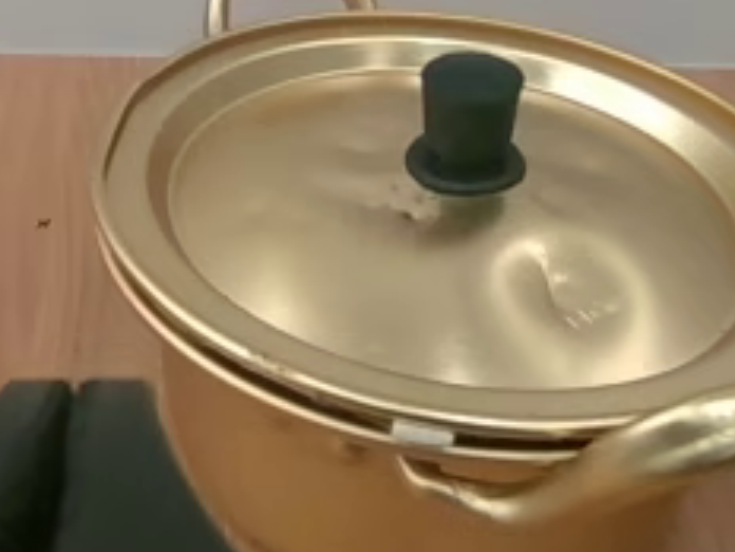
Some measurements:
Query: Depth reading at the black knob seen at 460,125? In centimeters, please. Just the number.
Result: 27.1
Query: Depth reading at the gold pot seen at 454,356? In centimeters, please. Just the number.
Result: 23.9
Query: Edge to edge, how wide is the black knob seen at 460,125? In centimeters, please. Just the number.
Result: 2.0
